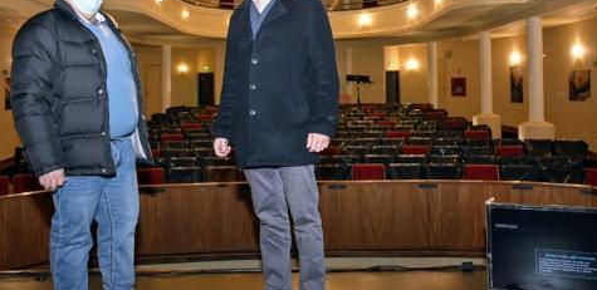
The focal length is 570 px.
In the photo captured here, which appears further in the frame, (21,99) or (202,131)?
(202,131)

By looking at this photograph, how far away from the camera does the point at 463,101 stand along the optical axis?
2332 cm

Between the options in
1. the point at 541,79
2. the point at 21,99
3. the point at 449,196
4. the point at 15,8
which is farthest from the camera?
the point at 541,79

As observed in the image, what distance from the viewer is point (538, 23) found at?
1349 cm

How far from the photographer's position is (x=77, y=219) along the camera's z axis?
2.58 metres

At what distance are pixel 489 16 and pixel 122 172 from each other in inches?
568

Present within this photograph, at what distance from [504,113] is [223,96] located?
19235 mm

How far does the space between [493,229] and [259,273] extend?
1.46 m

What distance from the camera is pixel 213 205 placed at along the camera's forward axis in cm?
626

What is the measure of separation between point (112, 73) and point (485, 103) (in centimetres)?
1612

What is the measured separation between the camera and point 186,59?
26390 millimetres

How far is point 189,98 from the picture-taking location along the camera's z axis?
26.4 metres

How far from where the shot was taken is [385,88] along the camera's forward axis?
2598 cm

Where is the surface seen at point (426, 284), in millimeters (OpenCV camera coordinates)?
(741, 806, 3338)

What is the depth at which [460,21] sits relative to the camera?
16.2 m

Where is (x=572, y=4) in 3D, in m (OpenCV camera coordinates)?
(5.51, -2.83, 11.46)

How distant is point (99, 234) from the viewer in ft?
9.23

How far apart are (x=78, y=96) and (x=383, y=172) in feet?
17.2

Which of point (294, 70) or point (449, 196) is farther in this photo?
point (449, 196)

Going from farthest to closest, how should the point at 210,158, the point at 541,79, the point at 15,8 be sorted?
the point at 541,79 > the point at 15,8 > the point at 210,158

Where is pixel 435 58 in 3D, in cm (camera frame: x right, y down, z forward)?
(513, -325, 2141)

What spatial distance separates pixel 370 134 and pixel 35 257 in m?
7.35

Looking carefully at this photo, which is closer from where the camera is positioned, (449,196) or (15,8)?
(449,196)
